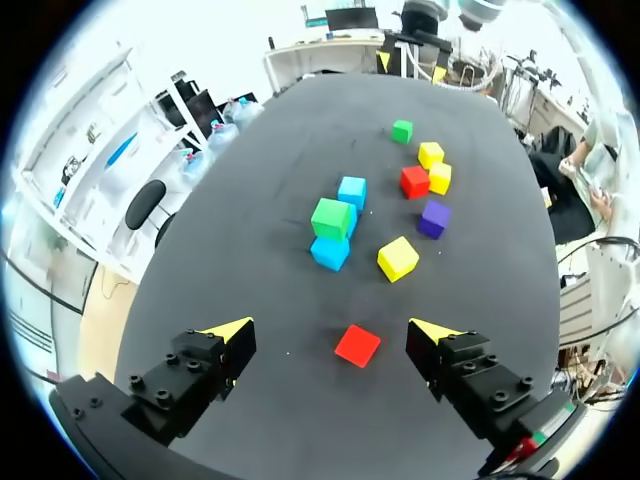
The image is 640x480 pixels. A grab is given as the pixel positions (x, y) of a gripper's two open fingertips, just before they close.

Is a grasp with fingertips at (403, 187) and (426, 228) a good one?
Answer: No

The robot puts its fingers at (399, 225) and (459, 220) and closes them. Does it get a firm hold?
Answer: Yes

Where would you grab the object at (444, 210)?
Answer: [[413, 215], [451, 233]]

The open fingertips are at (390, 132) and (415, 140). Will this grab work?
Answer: Yes

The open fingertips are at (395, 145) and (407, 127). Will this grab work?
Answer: Yes

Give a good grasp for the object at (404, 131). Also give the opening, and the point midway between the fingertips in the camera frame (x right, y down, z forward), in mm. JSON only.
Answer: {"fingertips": [[389, 132], [416, 140]], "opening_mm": 51, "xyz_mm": [132, -196, 327]}

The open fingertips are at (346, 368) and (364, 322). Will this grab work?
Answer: Yes

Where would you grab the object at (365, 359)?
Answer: [[335, 333], [381, 358]]

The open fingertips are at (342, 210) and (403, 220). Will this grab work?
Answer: No

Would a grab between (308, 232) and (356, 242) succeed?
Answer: Yes

